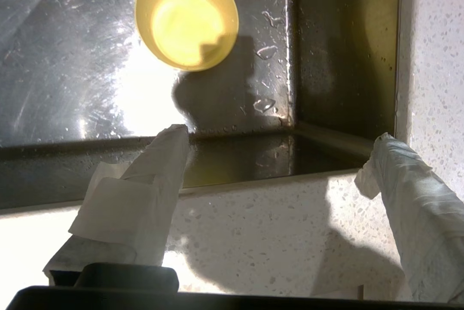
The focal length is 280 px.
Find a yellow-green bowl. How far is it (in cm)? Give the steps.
Location: (187, 32)
Edge pixels: (140, 35), (237, 35)
Span in pixels = 237 - 140 = 97 px
True span: about 12.5 cm
Distance from the camera = focal length * true span / span in pixels = 280 * 12.5 / 97 = 36.1 cm
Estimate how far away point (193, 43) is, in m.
0.369
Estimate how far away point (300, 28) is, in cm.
38.9
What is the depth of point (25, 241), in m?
0.170
